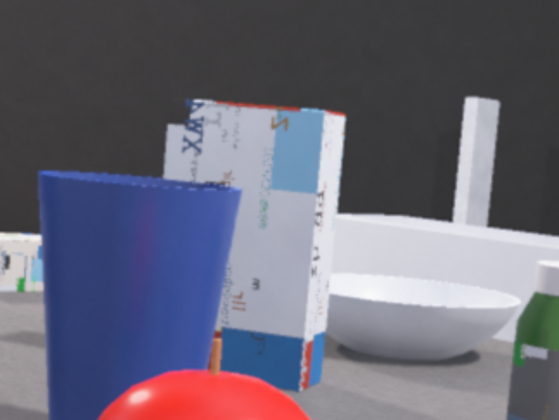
hey which is further back, the spot at pixel (x=61, y=310) or the bowl at (x=409, y=320) The bowl at (x=409, y=320)
How far is the spot at pixel (x=128, y=329) from where the picture was taken in cm? Round it. Don't use digits. Forty-nine centimetres
how far is the spot at pixel (x=128, y=329) from the bowl at (x=409, y=320) in real life
(Unit: cm) Round it. Don't use digits. Thirty-three centimetres
i need the depth for the spot at pixel (x=89, y=265)
(Unit: cm) Round it. Don't use digits. Forty-nine centimetres
Which would the camera see as farther away: the spot at pixel (x=540, y=394) or the spot at pixel (x=329, y=156)? The spot at pixel (x=329, y=156)
I wonder if the spot at pixel (x=191, y=296) is further away from the camera than the spot at pixel (x=329, y=220). (Y/N) N
